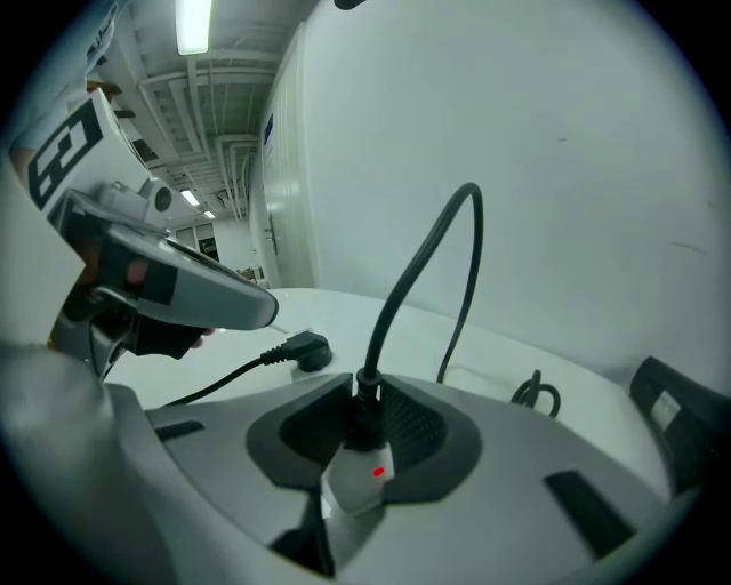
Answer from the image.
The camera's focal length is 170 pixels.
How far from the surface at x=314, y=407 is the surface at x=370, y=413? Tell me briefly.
Somewhere around 4.5 cm.
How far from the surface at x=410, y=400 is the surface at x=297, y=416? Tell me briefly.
Somewhere around 5.1 cm.
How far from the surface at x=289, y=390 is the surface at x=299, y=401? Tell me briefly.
Somewhere around 1.3 cm.
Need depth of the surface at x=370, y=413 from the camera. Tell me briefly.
9.6 cm or so.
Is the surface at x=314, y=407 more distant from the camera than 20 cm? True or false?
false
